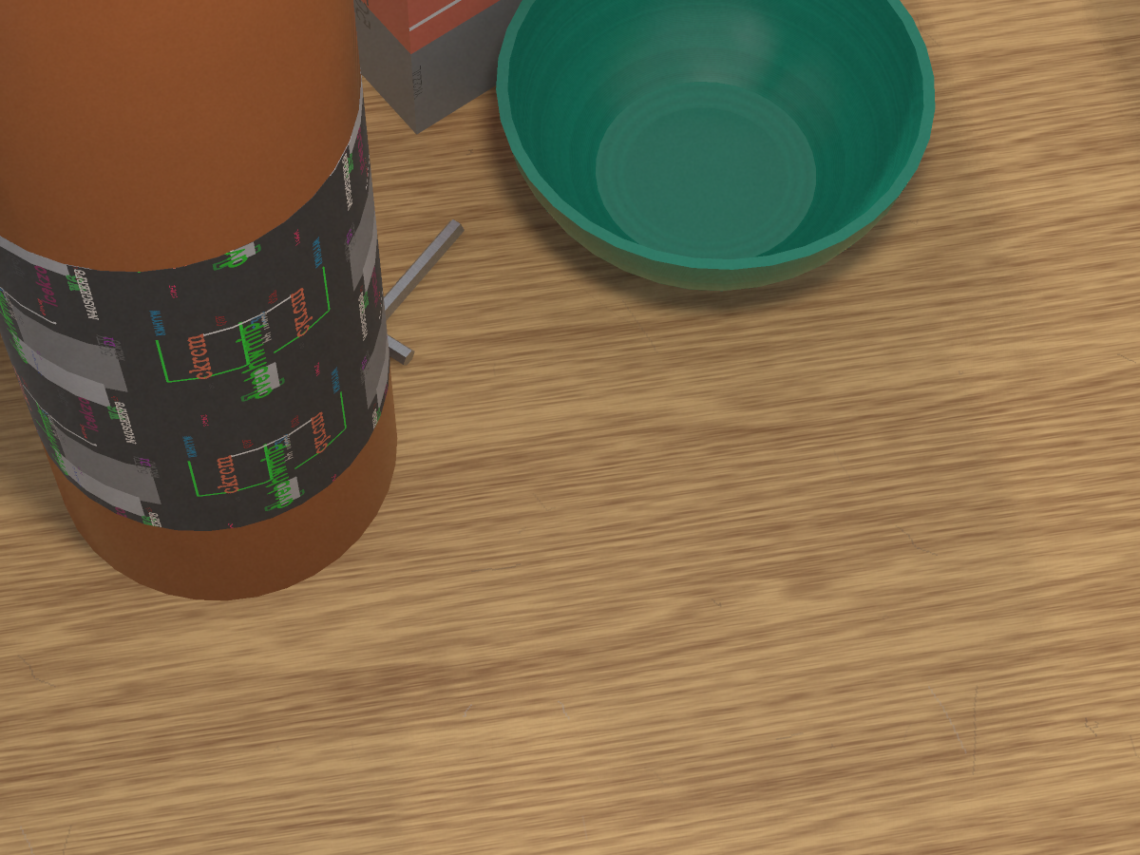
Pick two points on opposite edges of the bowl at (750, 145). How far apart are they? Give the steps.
Real span ≈ 10.7 cm
Endpoints: (509, 145), (926, 145)
Span in pixels = 926 - 509 = 417 px
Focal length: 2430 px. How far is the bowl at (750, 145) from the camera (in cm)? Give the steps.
Distance from the camera = focal length × real span / span in pixels = 2430 × 10.7 / 417 = 62.4 cm
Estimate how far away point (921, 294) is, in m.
0.66
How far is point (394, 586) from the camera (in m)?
0.61
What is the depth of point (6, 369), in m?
0.64
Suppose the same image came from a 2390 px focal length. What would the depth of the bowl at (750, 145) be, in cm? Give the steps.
Distance from the camera = focal length × real span / span in pixels = 2390 × 10.7 / 417 = 61.3 cm
